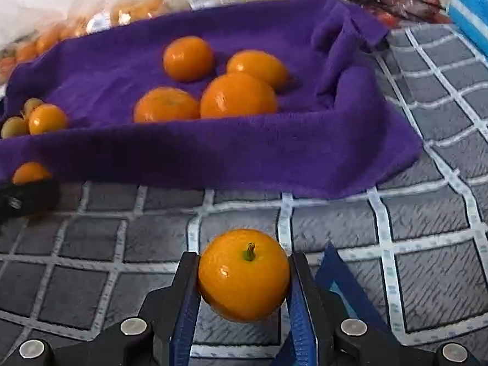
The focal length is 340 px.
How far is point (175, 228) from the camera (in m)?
0.17
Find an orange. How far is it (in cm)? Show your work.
Pixel: (244, 268)
Opposite edges: (244, 228), (244, 321)
Span in pixels = 321 − 228 = 93 px
Physical span ≈ 2.9 cm
Distance from the camera = focal length × physical span / span in pixels = 340 × 2.9 / 93 = 10.6 cm
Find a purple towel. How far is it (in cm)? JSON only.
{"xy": [336, 138], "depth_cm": 15.3}
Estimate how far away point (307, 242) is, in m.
0.14
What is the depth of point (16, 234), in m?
0.19
